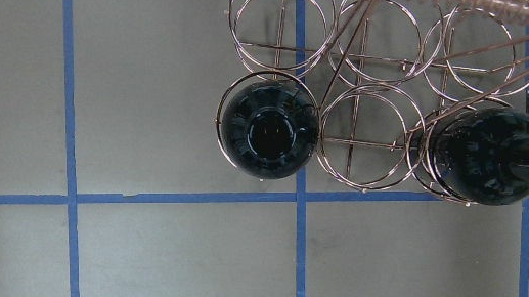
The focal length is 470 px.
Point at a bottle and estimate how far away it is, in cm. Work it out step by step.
Position in the image: (494, 155)
Endpoints: (507, 109), (507, 203)
Apparent span = 203 − 109 = 94 px
Physical span ≈ 6.6 cm
Distance = focal length × physical span / apparent span = 470 × 6.6 / 94 = 33.0 cm
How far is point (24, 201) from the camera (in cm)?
50.5
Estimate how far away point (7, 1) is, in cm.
49.1
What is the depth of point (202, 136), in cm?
49.7
